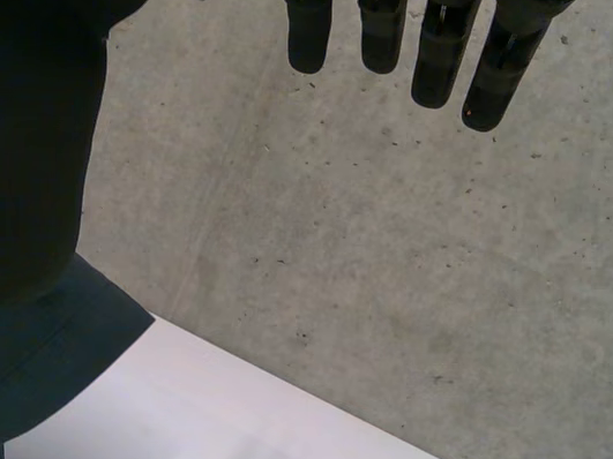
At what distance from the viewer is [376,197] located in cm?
65.7

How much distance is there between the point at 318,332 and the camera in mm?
686

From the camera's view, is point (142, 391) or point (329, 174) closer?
point (142, 391)

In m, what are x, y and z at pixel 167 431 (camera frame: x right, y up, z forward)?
(-0.148, -0.217, 0.479)

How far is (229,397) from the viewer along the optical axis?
1.955 ft

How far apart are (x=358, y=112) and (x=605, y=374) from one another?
49.0 centimetres

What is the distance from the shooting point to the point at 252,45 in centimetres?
67.6

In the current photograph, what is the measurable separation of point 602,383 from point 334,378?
0.363 metres

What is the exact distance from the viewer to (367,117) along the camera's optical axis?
652mm

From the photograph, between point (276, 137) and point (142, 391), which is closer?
point (142, 391)

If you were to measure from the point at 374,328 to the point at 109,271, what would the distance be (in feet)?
1.441

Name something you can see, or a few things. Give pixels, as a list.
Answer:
- shorts (7, 374)

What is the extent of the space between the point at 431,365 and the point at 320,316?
0.173 m

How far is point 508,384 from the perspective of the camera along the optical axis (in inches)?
25.28

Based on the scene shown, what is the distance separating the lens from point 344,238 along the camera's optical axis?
0.669m

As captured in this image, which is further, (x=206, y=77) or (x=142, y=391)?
(x=206, y=77)

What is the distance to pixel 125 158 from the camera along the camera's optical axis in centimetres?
72.5

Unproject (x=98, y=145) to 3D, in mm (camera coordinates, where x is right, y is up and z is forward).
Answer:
(-341, 137, 733)
